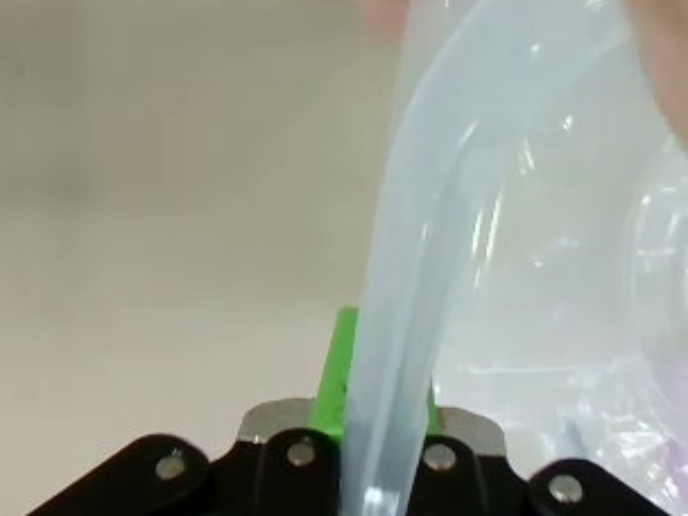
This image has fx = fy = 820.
Quick one: depth of the surface at (207, 279)? Use mm. Format: JSON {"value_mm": 367}
Quick one: depth of the surface at (351, 64)? Use mm. Format: JSON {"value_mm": 319}
Quick one: depth of the surface at (265, 286)? Use mm. Format: JSON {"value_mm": 371}
Quick one: depth of the surface at (50, 331)? Use mm. Format: JSON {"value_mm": 379}
